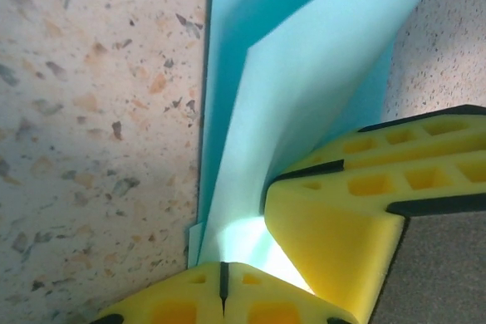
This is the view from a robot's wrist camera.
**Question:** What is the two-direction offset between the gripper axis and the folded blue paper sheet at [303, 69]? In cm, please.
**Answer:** Aligning the claw with the folded blue paper sheet at [303, 69] in the gripper frame takes 1.9 centimetres right and 5.7 centimetres up.

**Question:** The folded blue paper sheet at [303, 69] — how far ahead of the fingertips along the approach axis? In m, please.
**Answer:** To be level with the folded blue paper sheet at [303, 69], the gripper must still advance 0.015 metres.

